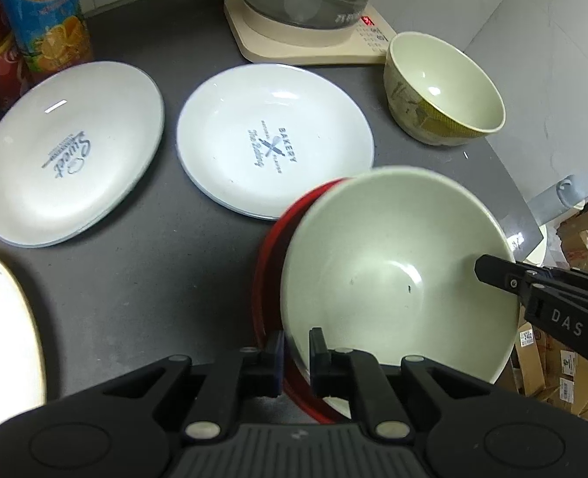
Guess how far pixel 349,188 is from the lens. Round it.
About 17 centimetres.

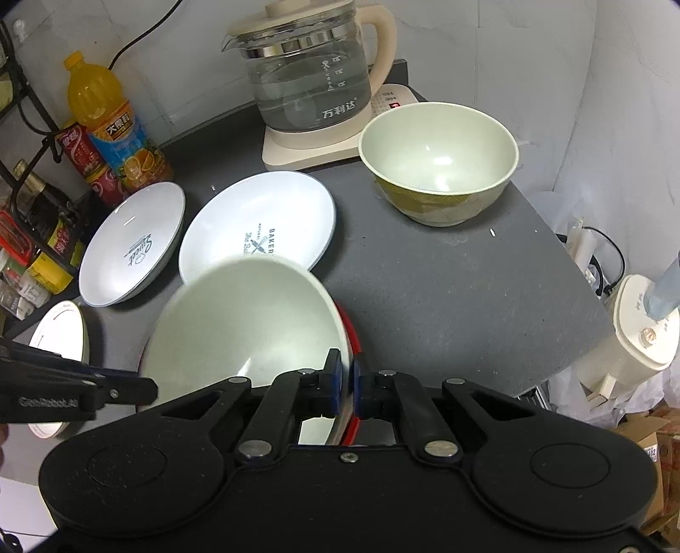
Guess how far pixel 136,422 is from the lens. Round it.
About 6 centimetres.

